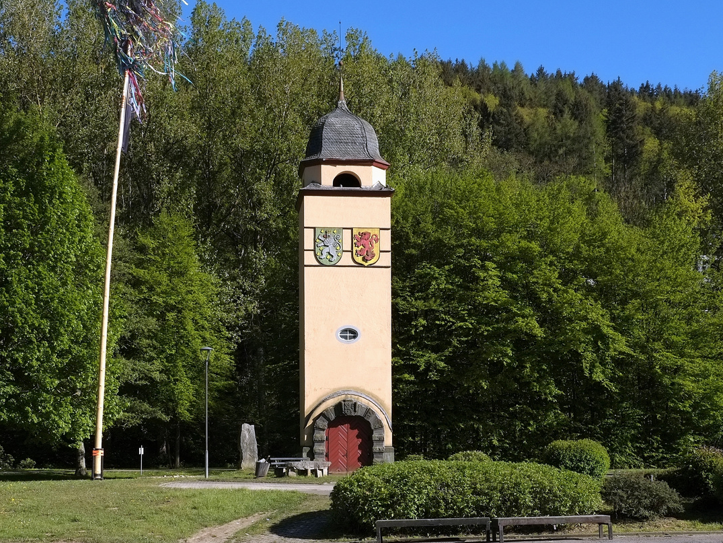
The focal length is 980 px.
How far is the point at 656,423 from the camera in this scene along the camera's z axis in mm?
36117

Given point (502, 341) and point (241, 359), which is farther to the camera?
point (241, 359)

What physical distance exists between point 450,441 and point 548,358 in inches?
184

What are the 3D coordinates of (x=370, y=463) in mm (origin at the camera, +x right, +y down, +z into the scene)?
(273, 6130, 31444)

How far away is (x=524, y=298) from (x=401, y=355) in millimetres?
4989

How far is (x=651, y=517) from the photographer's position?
19.3m

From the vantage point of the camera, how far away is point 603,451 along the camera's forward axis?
74.7ft

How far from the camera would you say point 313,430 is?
101 ft

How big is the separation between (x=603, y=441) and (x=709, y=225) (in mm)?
12065

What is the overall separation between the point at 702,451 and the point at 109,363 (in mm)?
18250

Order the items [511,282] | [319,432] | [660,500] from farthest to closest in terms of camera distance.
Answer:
[511,282] > [319,432] > [660,500]

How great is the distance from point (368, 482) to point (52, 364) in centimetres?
1585

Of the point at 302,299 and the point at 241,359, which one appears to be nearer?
the point at 302,299

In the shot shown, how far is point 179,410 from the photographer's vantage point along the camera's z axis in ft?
123

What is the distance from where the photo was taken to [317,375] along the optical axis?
31473mm

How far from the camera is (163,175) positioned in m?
41.0

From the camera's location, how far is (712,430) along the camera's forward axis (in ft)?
117

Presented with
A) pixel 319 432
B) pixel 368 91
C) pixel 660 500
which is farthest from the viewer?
pixel 368 91

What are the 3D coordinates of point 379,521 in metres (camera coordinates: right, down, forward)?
(0.32, 4.39, 17.37)

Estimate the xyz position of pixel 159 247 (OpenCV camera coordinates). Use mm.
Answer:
(-8015, -960, 38684)

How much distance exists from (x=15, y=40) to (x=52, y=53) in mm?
1573

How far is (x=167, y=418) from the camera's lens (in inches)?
1470

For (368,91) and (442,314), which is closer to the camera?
(442,314)
